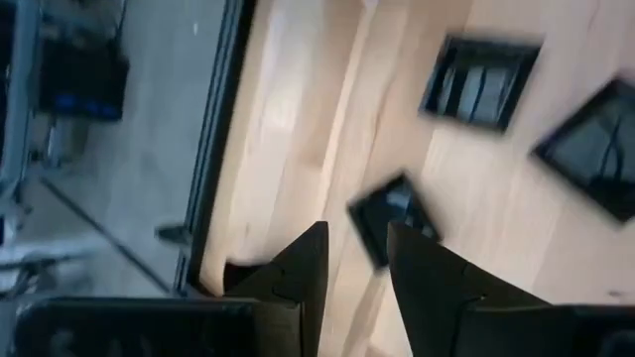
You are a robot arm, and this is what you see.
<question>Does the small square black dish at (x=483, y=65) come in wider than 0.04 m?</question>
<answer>yes</answer>
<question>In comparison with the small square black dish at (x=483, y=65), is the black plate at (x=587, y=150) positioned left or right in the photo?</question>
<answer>right</answer>
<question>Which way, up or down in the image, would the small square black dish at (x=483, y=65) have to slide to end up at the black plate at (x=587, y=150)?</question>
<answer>down</answer>
